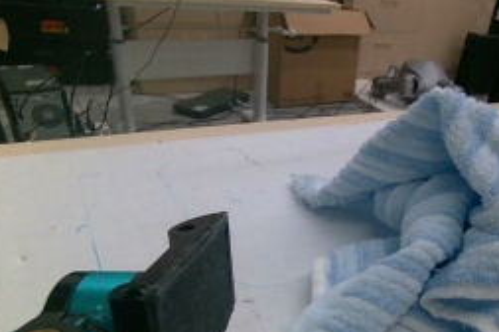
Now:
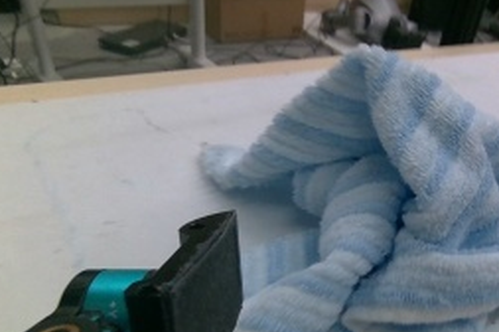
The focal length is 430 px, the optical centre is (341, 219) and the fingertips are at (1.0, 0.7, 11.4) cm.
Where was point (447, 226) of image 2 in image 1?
out of view
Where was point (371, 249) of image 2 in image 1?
[445, 241]
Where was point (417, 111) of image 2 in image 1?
[480, 136]
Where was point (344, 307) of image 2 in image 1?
[422, 289]
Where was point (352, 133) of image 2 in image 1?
[426, 156]
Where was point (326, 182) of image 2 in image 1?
[403, 197]
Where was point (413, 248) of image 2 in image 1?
[480, 238]
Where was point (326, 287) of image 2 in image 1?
[411, 265]
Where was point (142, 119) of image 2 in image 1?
[242, 156]
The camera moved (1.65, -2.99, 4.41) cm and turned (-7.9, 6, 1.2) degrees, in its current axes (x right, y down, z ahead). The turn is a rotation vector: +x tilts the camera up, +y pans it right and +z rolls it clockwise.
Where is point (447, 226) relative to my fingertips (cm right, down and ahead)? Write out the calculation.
Match in image 1: out of view, so can't triangulate
Depth ≈ 15.7 cm
Right of the camera = (x − centre x) × depth / focal length = (447 − 341) × 15.7 / 430 = 3.9 cm
Down from the camera = (y − centre y) × depth / focal length = (226 − 219) × 15.7 / 430 = 0.3 cm
Offset = (right, down, depth) − fingertips = (3.9, 0.3, 15.7) − (1.0, 0.7, 11.4) = (2.9, -0.4, 4.3) cm
Between the fingers? no
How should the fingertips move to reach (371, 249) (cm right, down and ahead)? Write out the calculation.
Match in image 1: (445, 241)
Lens distortion: small
Without the rotation = (445, 241) rotated by (7.9, -6, -1.2) degrees = (398, 180)
Disparity in y = 180 − 249 = -69 px
Pixels from centre = 180 − 219 = -39 px
Depth = (focal length × move down − pixels from centre × move ahead) / disparity = (430 × (-2.99) − (-39) × 4.41) / (-69) = (-1285.7 − (-171.99)) / (-69) = -1113.71 / (-69) = 16.1 cm
Right of the camera = (x − centre x) × depth / focal length = (371 − 341) × 16.1 / 430 = 1.1 cm
Down from the camera = (y − centre y) × depth / focal length = (249 − 219) × 16.1 / 430 = 1.1 cm
Offset = (right, down, depth) − fingertips = (1.1, 1.1, 16.1) − (1.0, 0.7, 11.4) = (0.1, 0.4, 4.7) cm
Between the fingers? no
